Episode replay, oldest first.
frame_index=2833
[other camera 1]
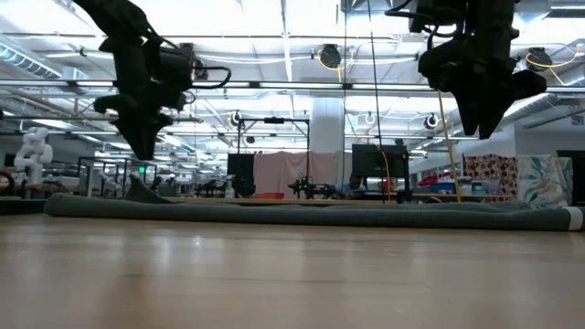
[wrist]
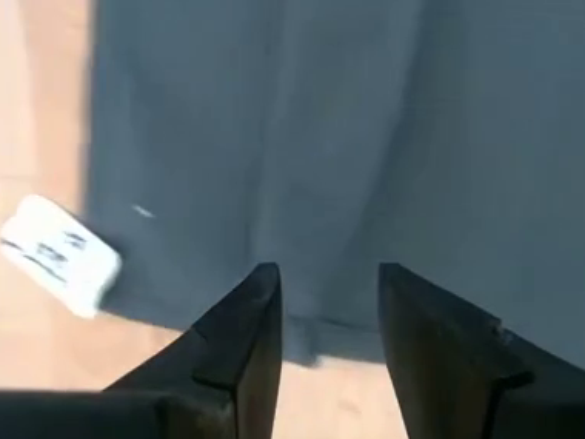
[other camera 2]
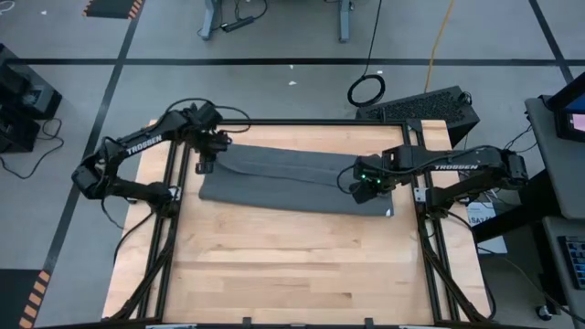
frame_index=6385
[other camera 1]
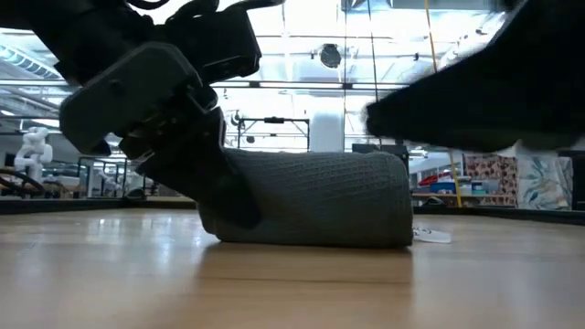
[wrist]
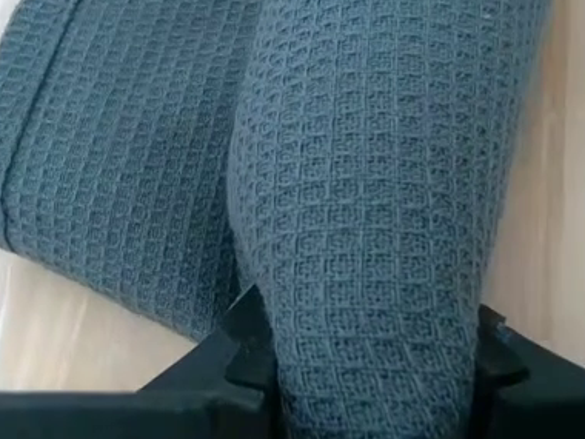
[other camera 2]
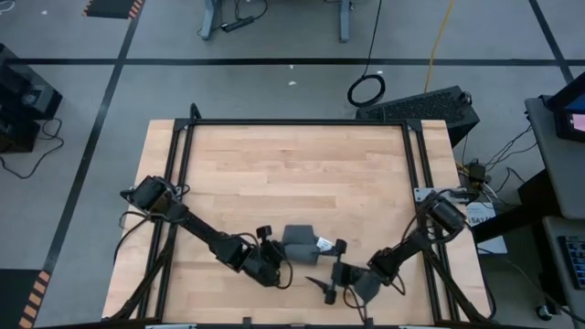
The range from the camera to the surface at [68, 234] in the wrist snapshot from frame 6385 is 0.115 m.
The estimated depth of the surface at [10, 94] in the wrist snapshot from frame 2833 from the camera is 0.204 m.
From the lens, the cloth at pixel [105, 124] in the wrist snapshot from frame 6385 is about 0.119 m away.
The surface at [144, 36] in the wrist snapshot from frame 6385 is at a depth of 0.126 m.
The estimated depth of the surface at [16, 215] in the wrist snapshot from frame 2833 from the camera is 0.215 m.
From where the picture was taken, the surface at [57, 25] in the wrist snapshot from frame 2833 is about 0.196 m away.
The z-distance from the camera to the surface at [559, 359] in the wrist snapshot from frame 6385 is 0.064 m.
